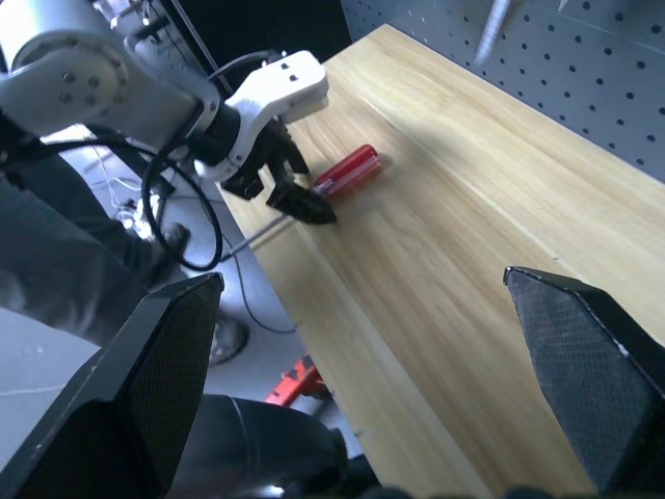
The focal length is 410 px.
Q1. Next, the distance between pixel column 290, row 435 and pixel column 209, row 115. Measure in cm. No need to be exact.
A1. 32 cm

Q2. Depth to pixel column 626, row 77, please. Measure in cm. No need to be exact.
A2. 27 cm

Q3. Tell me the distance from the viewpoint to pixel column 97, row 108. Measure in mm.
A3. 233 mm

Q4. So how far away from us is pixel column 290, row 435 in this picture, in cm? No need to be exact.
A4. 42 cm

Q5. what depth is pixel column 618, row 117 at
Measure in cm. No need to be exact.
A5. 29 cm

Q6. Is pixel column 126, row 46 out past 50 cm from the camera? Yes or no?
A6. No

